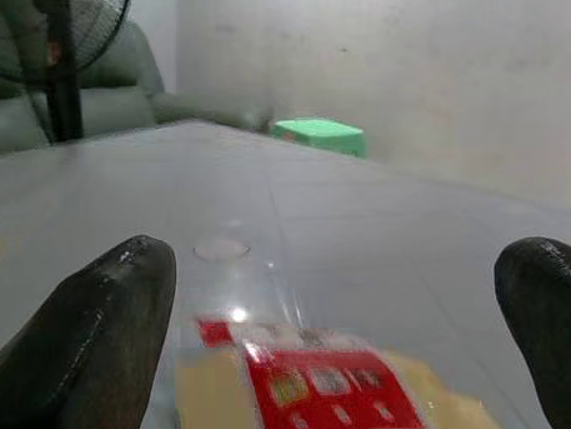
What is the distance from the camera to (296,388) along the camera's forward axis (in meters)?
0.244

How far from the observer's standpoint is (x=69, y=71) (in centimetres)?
86.2

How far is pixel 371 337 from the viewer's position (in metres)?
0.333

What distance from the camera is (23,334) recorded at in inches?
2.58

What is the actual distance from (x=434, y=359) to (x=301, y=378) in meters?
0.105

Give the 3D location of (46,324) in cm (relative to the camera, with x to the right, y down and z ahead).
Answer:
(-3.1, 1.4, 6.6)

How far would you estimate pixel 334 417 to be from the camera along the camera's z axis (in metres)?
0.227

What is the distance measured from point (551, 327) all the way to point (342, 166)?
0.720 metres

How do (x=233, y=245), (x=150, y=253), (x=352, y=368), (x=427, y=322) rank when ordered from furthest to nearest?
(x=233, y=245) → (x=427, y=322) → (x=352, y=368) → (x=150, y=253)

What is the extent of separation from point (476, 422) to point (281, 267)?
21.0cm

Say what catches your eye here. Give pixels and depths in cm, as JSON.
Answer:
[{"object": "wrapper", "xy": [315, 405], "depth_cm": 23.3}]

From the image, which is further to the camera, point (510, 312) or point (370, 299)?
point (370, 299)

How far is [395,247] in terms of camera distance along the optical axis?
0.476m

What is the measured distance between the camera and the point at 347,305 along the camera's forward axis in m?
0.369

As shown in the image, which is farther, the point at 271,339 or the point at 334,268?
the point at 334,268

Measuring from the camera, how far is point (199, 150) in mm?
801

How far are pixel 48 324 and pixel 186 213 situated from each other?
45.5 centimetres

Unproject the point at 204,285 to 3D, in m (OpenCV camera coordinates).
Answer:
(-0.061, 0.054, 0.381)
